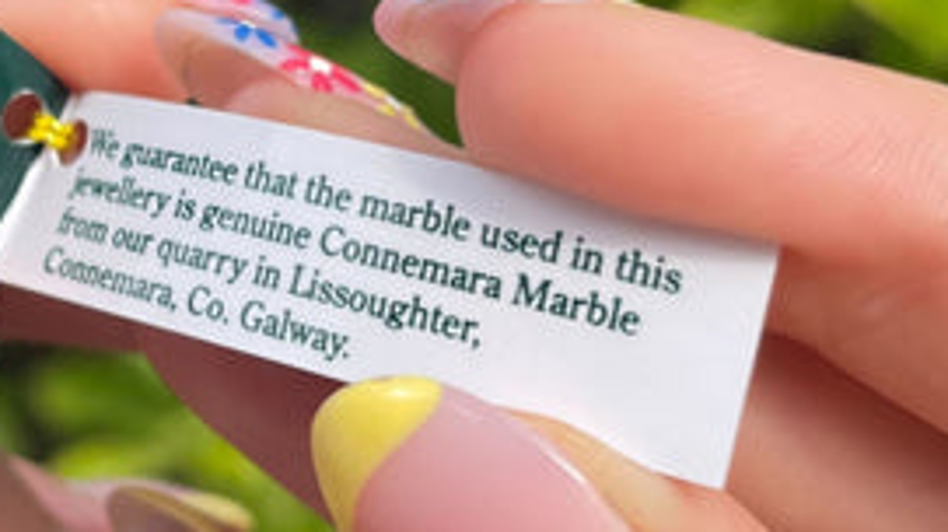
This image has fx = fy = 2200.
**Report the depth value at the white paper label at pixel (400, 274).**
3.8 inches.

